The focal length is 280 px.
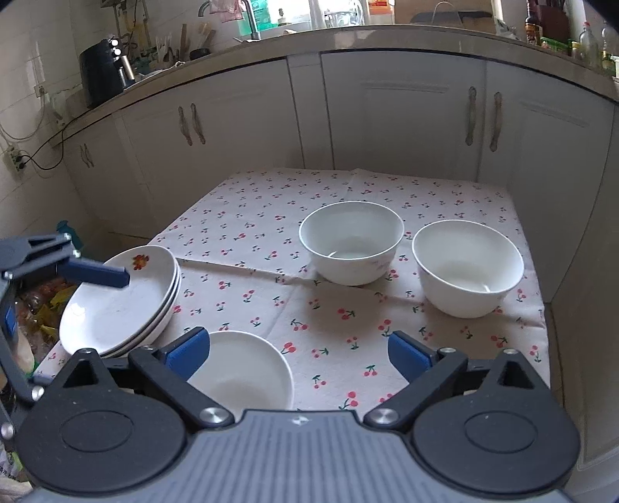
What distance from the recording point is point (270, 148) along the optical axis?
77.1cm

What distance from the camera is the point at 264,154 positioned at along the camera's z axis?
79.3cm

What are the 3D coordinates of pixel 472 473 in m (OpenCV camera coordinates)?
(0.028, 0.034, 0.031)

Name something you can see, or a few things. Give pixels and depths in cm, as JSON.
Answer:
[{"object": "black appliance", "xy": [103, 73], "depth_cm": 79.9}, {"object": "cherry-print tablecloth", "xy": [348, 321], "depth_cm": 26.5}]

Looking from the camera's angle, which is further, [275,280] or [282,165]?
[282,165]

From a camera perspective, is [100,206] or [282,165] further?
[100,206]

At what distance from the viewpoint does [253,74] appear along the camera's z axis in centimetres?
62.6

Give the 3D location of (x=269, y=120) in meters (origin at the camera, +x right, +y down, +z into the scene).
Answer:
(-0.081, -0.396, 0.709)

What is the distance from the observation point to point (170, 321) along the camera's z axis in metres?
0.30

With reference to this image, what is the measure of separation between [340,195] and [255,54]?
0.45 metres

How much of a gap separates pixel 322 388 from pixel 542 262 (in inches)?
31.99

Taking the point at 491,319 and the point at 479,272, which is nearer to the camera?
the point at 491,319

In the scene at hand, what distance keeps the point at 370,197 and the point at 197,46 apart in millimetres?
1274

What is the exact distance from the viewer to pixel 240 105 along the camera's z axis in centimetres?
70.6

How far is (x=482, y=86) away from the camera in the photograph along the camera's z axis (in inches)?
17.30

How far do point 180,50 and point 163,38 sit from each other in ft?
0.47

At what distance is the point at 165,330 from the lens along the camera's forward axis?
293mm

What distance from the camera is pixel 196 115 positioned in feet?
2.54
